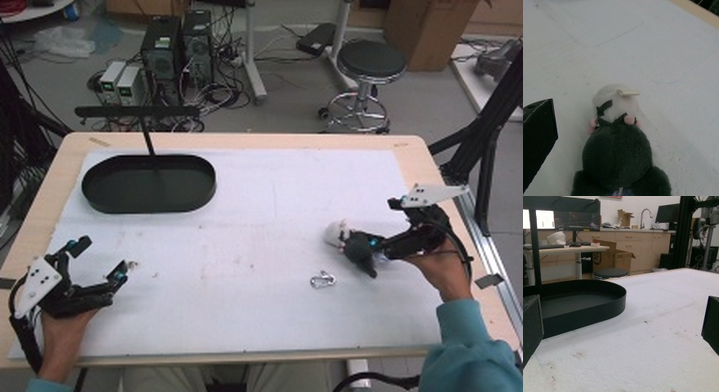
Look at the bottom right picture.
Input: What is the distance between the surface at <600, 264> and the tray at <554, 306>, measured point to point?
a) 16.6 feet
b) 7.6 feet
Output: b) 7.6 feet
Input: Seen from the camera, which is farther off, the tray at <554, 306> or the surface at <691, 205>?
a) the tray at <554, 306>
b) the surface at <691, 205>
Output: b) the surface at <691, 205>
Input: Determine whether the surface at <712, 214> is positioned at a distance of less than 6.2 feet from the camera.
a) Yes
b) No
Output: b) No
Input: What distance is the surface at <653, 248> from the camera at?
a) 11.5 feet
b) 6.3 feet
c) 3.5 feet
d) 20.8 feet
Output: a) 11.5 feet
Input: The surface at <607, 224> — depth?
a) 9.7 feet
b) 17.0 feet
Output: a) 9.7 feet
